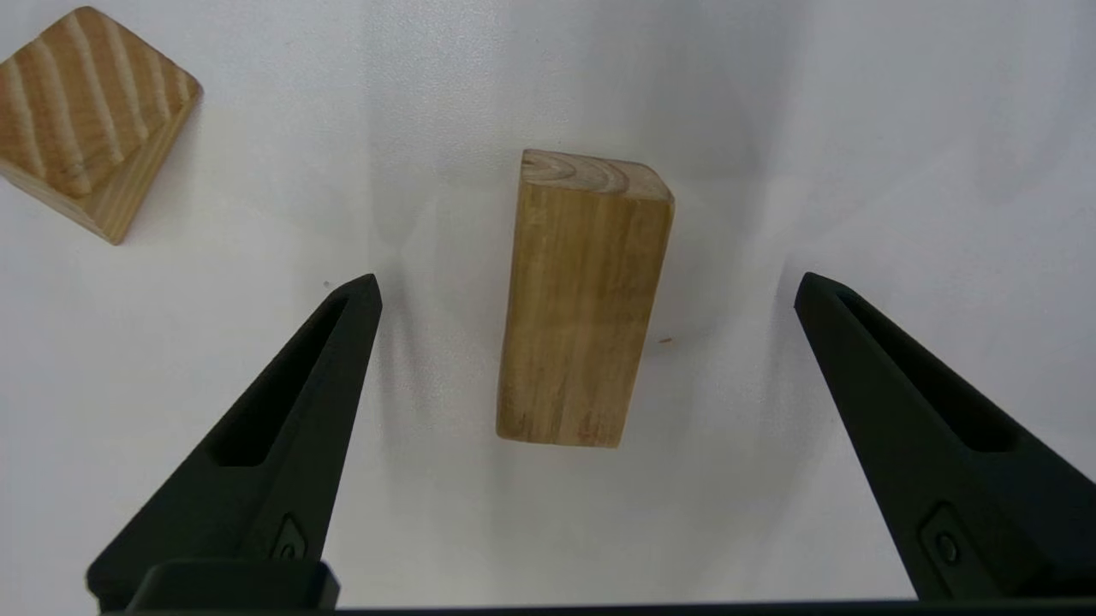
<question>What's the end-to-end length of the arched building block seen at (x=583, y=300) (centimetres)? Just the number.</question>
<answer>6.5</answer>
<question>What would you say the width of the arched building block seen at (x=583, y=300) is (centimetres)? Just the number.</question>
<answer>2.9</answer>
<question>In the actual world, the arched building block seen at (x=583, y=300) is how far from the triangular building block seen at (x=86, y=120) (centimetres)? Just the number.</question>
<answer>10.5</answer>
